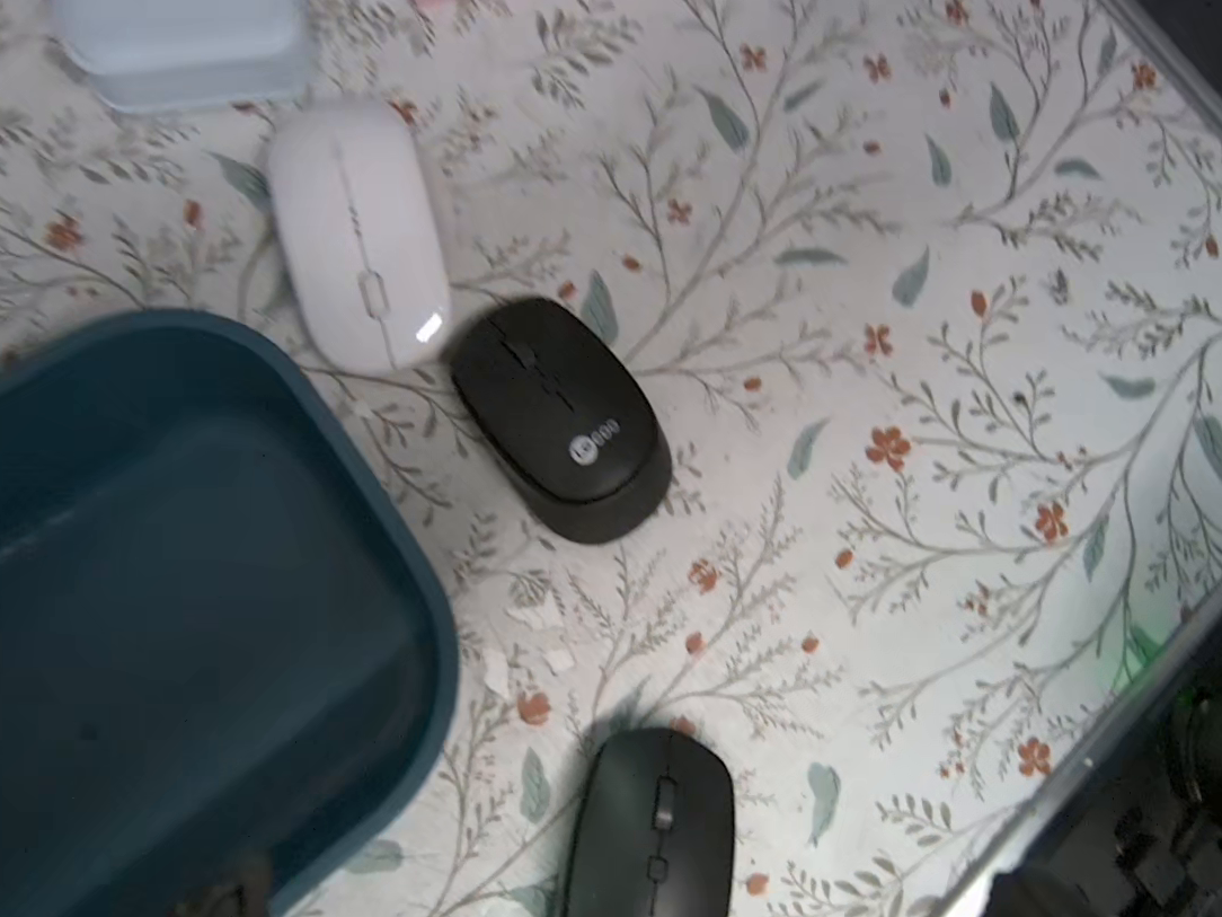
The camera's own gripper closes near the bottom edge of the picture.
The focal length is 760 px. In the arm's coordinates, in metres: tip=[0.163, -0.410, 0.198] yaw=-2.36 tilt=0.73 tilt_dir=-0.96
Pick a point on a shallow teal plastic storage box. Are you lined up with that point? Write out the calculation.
Shallow teal plastic storage box: pixel (2, 680)
Where the gripper would land if it went straight down: (532, 759)
Gap right in the image ≈ -0.179 m
Gap up in the image ≈ 0.025 m
Image right, in the arm's axes = (cos(yaw), sin(yaw)) = (cos(-2.36), sin(-2.36)) = (-0.710, -0.704)
Image up, in the arm's axes = (-sin(yaw), cos(yaw)) = (0.704, -0.710)
Move = gap right * image right + gap up * image up = -0.179 * (-0.710, -0.704) + 0.025 * (0.704, -0.710) = (0.145, 0.108) m
Target = tip + move = (0.163, -0.410) + (0.145, 0.108) = (0.308, -0.302) m
Distance to move = sqrt(0.145^2 + 0.108^2) = 0.181 m
Lined up (within 0.02 m)? 0.181 >= 0.02, so no
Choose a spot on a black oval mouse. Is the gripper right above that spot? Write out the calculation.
Black oval mouse: pixel (646, 856)
Where the gripper would land if it went straight down: (532, 759)
Gap right in the image ≈ 0.037 m
Gap up in the image ≈ -0.027 m
Image right, in the arm's axes = (cos(yaw), sin(yaw)) = (cos(-2.36), sin(-2.36)) = (-0.710, -0.704)
Image up, in the arm's axes = (-sin(yaw), cos(yaw)) = (0.704, -0.710)
Move = gap right * image right + gap up * image up = 0.037 * (-0.710, -0.704) + (-0.027) * (0.704, -0.710) = (-0.045, -0.007) m
Target = tip + move = (0.163, -0.410) + (-0.045, -0.007) = (0.118, -0.417) m
Distance to move = sqrt((-0.045)^2 + (-0.007)^2) = 0.046 m
Lined up (within 0.02 m)? 0.046 >= 0.02, so no
